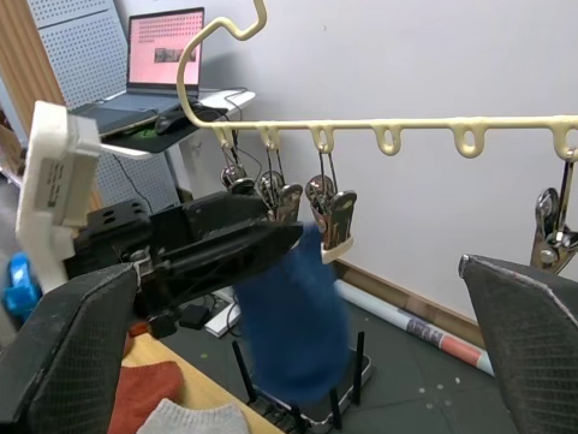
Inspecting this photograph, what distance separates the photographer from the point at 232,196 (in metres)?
0.228

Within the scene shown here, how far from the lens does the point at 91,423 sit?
0.244 feet

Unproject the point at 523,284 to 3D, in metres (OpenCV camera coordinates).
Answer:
(0.041, 0.012, 0.085)

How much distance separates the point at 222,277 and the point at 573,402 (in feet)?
0.522

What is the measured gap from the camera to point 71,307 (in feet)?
0.239

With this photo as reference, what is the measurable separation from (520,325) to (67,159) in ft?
0.490

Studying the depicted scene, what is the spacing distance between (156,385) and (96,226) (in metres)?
0.288

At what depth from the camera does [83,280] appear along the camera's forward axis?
8.5 cm

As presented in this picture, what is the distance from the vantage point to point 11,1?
417 mm

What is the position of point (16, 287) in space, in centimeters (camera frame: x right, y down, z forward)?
(-11.4, 3.0, 18.9)

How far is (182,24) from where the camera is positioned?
1.283 metres

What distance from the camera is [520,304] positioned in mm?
85

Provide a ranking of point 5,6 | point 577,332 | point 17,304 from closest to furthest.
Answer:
point 577,332
point 17,304
point 5,6

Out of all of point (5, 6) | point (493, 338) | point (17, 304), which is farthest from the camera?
point (5, 6)

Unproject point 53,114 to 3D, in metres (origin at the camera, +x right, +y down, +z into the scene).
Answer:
(-0.085, -0.037, 0.165)

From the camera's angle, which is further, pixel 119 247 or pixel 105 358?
pixel 119 247

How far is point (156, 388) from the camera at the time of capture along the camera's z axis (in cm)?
43.6

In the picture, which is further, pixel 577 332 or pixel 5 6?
pixel 5 6

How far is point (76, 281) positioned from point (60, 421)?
27 millimetres

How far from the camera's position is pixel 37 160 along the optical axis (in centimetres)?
15.9

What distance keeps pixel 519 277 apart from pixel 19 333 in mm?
85

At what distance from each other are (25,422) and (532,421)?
7.9 cm
